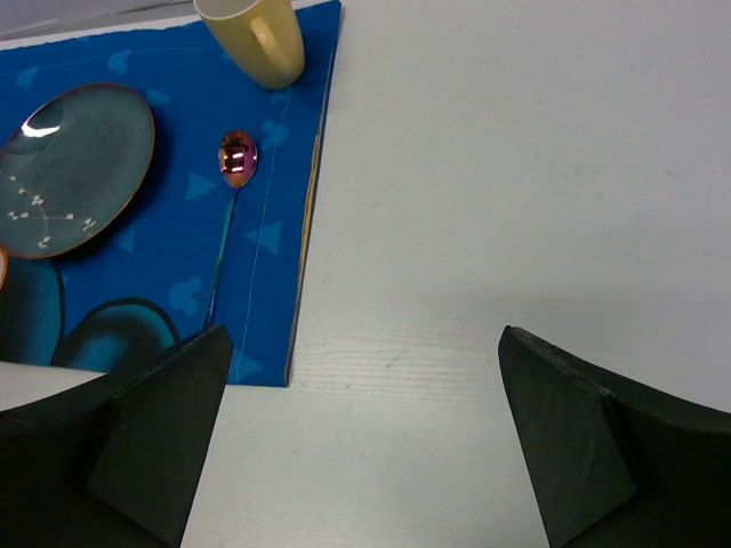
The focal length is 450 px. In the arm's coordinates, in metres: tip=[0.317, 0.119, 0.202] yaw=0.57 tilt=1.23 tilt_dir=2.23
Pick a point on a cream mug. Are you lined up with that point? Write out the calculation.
Cream mug: pixel (257, 31)
Where the gripper would land if lowered straight down: (430, 394)
Error right in the picture ≈ -0.124 m
Error up in the picture ≈ 0.299 m
Picture right, in the arm's axes = (cos(yaw), sin(yaw)) = (cos(0.57), sin(0.57)) = (0.842, 0.540)
Picture up, in the arm's axes = (-sin(yaw), cos(yaw)) = (-0.540, 0.842)
Move = error right × picture right + error up × picture up = -0.124 × (0.842, 0.540) + 0.299 × (-0.540, 0.842) = (-0.266, 0.185) m
New position = tip + move = (0.317, 0.119) + (-0.266, 0.185) = (0.051, 0.304) m
Distance to move = √((-0.266)² + 0.185²) = 0.324 m
Lined up (within 0.02 m)? 0.324 ≥ 0.02, so no
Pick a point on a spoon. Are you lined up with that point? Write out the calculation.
Spoon: pixel (237, 151)
Where the gripper would land if lowered straight down: (430, 394)
Error right in the picture ≈ -0.170 m
Error up in the picture ≈ 0.226 m
Picture right, in the arm's axes = (cos(yaw), sin(yaw)) = (cos(0.57), sin(0.57)) = (0.842, 0.540)
Picture up, in the arm's axes = (-sin(yaw), cos(yaw)) = (-0.540, 0.842)
Move = error right × picture right + error up × picture up = -0.170 × (0.842, 0.540) + 0.226 × (-0.540, 0.842) = (-0.265, 0.098) m
New position = tip + move = (0.317, 0.119) + (-0.265, 0.098) = (0.052, 0.217) m
Distance to move = √((-0.265)² + 0.098²) = 0.283 m
Lined up (within 0.02 m)? 0.283 ≥ 0.02, so no
